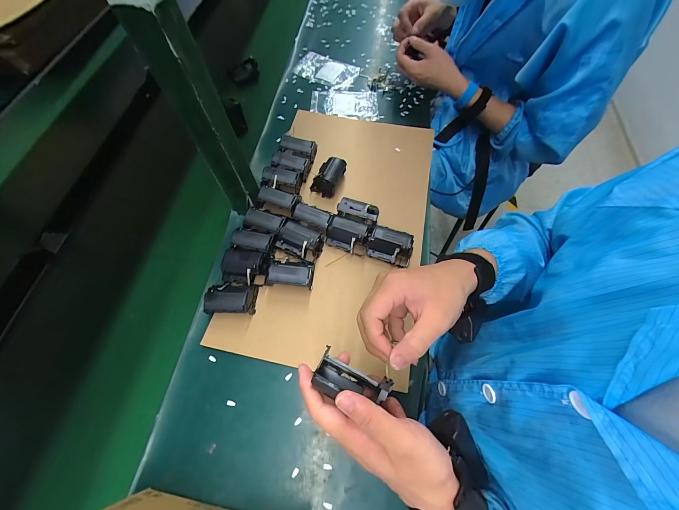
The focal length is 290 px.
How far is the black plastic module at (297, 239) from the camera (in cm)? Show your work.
Endpoints: (278, 231), (322, 250)
True size: about 7.9 cm
Apparent size = sqrt((322 - 278)^2 + (250 - 231)^2) = 48 px
Distance from the camera = focal length * true size / apparent size = 290 * 7.9 / 48 = 47.7 cm
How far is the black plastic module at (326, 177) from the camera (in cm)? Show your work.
Endpoints: (343, 159), (322, 197)
True size: about 8.2 cm
Apparent size = sqrt((343 - 322)^2 + (197 - 159)^2) = 43 px
Distance from the camera = focal length * true size / apparent size = 290 * 8.2 / 43 = 55.3 cm
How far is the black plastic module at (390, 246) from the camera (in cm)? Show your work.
Endpoints: (368, 237), (412, 253)
True size: about 7.6 cm
Apparent size = sqrt((412 - 368)^2 + (253 - 237)^2) = 47 px
Distance from the camera = focal length * true size / apparent size = 290 * 7.6 / 47 = 46.9 cm
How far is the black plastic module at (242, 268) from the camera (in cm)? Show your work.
Endpoints: (220, 264), (269, 264)
True size: about 7.8 cm
Apparent size = 269 - 220 = 49 px
Distance from the camera = focal length * true size / apparent size = 290 * 7.8 / 49 = 46.2 cm
